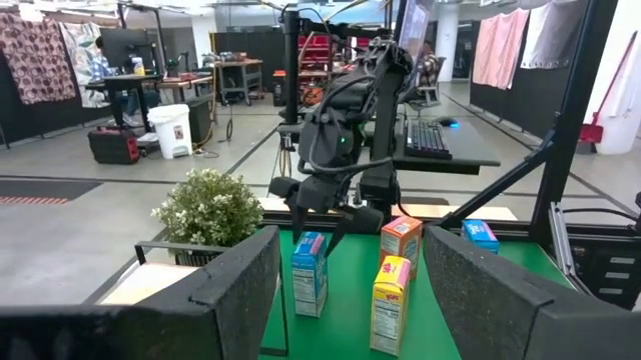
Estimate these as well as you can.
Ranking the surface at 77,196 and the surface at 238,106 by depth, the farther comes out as the surface at 238,106.
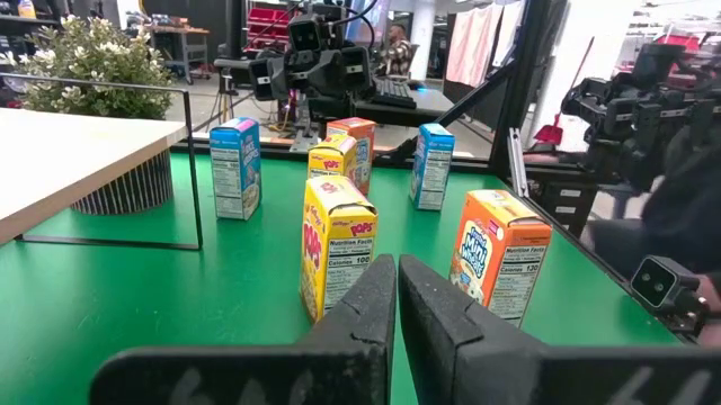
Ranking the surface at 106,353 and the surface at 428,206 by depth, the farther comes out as the surface at 428,206.
